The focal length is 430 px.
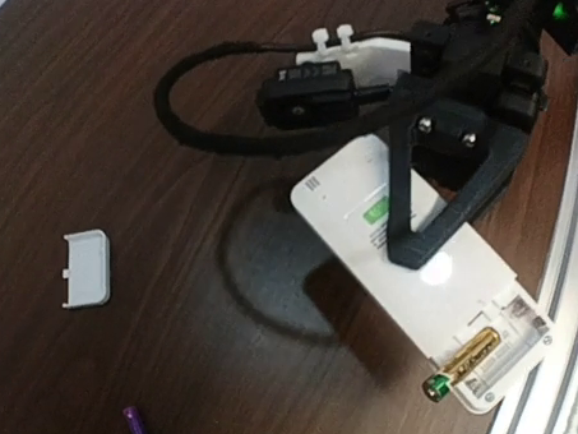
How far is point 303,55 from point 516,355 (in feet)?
0.61

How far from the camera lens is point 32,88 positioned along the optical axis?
0.38 metres

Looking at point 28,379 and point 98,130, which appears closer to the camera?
point 28,379

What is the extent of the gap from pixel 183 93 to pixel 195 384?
0.24 m

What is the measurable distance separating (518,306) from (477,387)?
0.04 meters

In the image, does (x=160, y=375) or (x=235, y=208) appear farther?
(x=235, y=208)

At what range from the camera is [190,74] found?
0.37 m

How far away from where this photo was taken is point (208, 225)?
308 mm

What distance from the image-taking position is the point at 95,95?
36.8 centimetres

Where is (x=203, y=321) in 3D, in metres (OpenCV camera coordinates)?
(-0.058, 0.069, 0.279)

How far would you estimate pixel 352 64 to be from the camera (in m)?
0.22

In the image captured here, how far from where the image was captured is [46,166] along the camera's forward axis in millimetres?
338

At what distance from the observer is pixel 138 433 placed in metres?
0.24

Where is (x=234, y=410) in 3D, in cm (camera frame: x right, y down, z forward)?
(-3.6, 12.3, 25.4)

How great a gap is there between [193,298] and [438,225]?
6.99 inches

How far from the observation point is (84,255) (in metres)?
0.30

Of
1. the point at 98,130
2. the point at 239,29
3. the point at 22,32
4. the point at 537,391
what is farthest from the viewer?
the point at 22,32

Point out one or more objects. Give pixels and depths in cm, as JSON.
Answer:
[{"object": "white rectangular remote control", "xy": [355, 204], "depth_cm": 19.6}, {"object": "dark wooden table", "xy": [18, 128], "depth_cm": 36.1}, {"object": "yellowish-gold cylinder", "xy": [466, 361], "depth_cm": 15.8}]
